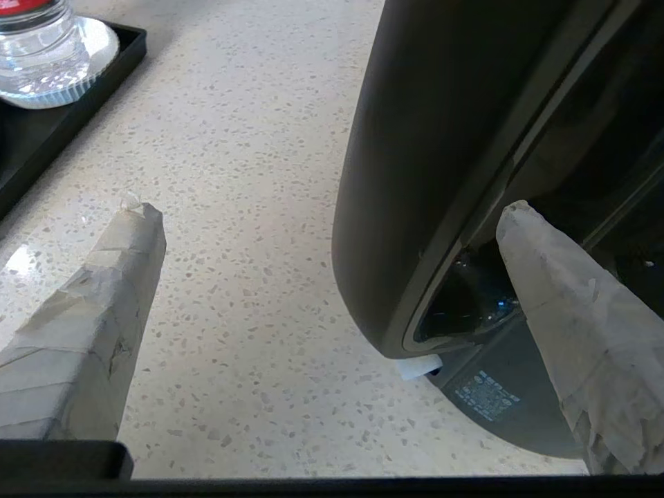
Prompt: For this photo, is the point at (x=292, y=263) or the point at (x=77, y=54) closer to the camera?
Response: The closer one is the point at (x=292, y=263).

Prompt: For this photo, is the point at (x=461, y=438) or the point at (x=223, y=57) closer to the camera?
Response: The closer one is the point at (x=461, y=438).

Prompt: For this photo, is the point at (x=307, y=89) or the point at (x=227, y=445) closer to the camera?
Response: The closer one is the point at (x=227, y=445).

